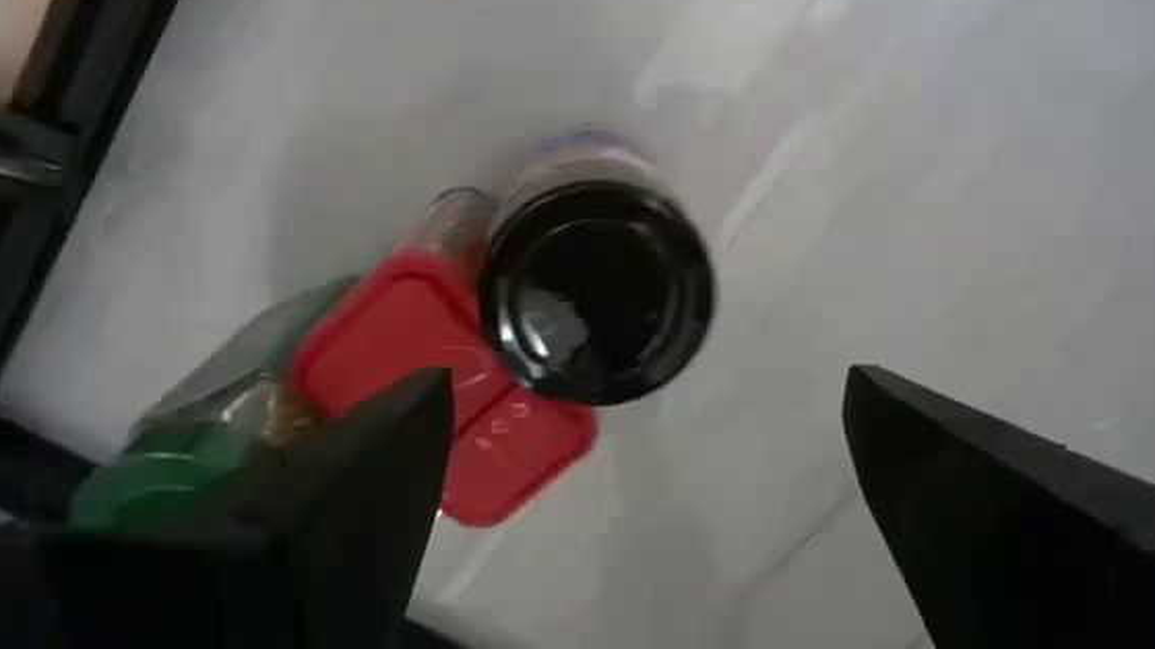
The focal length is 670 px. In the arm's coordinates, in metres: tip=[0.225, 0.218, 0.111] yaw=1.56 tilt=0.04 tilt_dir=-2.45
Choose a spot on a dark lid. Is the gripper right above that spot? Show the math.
Dark lid: at (602, 298)
Where the gripper would land: (649, 330)
Offset right in the picture ≈ -0.009 m
Offset up in the picture ≈ 0.007 m
Picture right, in the arm's axes = (cos(yaw), sin(yaw)) = (cos(1.56), sin(1.56)) = (0.011, 1.000)
Picture up, in the arm's axes = (-sin(yaw), cos(yaw)) = (-1.000, 0.011)
Move = offset right * picture right + offset up * picture up = -0.009 * (0.011, 1.000) + 0.007 * (-1.000, 0.011) = (-0.007, -0.009) m
Goal = tip + move = (0.225, 0.218) + (-0.007, -0.009) = (0.218, 0.209) m
Distance to move = sqrt((-0.007)^2 + (-0.009)^2) = 0.011 m
Lined up (within 0.02 m)? 0.011 < 0.02, so yes
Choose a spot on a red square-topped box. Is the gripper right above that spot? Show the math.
Red square-topped box: at (389, 335)
Where the gripper would land: (649, 330)
Offset right in the picture ≈ -0.056 m
Offset up in the picture ≈ -0.004 m
Picture right, in the arm's axes = (cos(yaw), sin(yaw)) = (cos(1.56), sin(1.56)) = (0.011, 1.000)
Picture up, in the arm's axes = (-sin(yaw), cos(yaw)) = (-1.000, 0.011)
Move = offset right * picture right + offset up * picture up = -0.056 * (0.011, 1.000) + (-0.004) * (-1.000, 0.011) = (0.003, -0.056) m
Goal = tip + move = (0.225, 0.218) + (0.003, -0.056) = (0.228, 0.162) m
Distance to move = sqrt(0.003^2 + (-0.056)^2) = 0.056 m
Lined up (within 0.02 m)? 0.056 >= 0.02, so no
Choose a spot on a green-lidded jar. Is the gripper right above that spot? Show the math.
Green-lidded jar: at (160, 474)
Where the gripper would land: (649, 330)
Offset right in the picture ≈ -0.095 m
Offset up in the picture ≈ -0.023 m
Picture right, in the arm's axes = (cos(yaw), sin(yaw)) = (cos(1.56), sin(1.56)) = (0.011, 1.000)
Picture up, in the arm's axes = (-sin(yaw), cos(yaw)) = (-1.000, 0.011)
Move = offset right * picture right + offset up * picture up = -0.095 * (0.011, 1.000) + (-0.023) * (-1.000, 0.011) = (0.022, -0.095) m
Goal = tip + move = (0.225, 0.218) + (0.022, -0.095) = (0.247, 0.123) m
Distance to move = sqrt(0.022^2 + (-0.095)^2) = 0.098 m
Lined up (within 0.02 m)? 0.098 >= 0.02, so no
